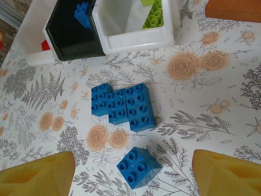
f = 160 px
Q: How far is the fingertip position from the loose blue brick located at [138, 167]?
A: 8.7 centimeters
